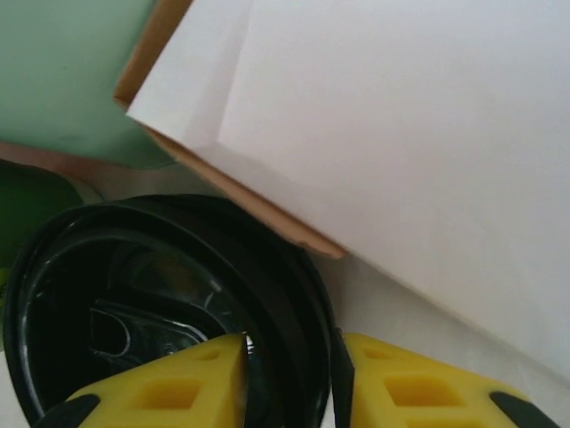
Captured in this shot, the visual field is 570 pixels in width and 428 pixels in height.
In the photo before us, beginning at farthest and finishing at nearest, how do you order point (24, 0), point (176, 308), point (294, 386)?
point (176, 308) → point (294, 386) → point (24, 0)

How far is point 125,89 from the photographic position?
87mm

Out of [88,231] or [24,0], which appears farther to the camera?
[88,231]

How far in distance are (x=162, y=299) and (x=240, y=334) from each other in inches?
1.59

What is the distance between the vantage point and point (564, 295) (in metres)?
0.07

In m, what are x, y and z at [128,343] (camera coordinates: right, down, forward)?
(-0.049, 0.040, 0.121)

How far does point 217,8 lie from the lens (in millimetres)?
86

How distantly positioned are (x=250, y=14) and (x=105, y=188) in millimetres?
105

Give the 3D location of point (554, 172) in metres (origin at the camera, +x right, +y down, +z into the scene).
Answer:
(0.051, -0.008, 0.073)

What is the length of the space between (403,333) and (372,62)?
0.08m

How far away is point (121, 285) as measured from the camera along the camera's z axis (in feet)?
0.40

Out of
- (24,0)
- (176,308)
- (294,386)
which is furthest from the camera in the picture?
(176,308)

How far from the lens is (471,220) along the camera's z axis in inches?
3.02

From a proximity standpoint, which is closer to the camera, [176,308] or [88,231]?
[88,231]

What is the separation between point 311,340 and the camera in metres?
0.10

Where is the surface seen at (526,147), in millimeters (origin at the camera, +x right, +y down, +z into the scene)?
(47, -13, 74)

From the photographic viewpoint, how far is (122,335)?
0.12 m

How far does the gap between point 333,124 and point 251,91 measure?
19 mm

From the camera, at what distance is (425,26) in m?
0.08

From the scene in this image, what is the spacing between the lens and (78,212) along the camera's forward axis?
0.09 m

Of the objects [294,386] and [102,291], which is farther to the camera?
[102,291]

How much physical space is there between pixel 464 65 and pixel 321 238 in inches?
1.79

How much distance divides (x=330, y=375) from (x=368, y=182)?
0.05 meters
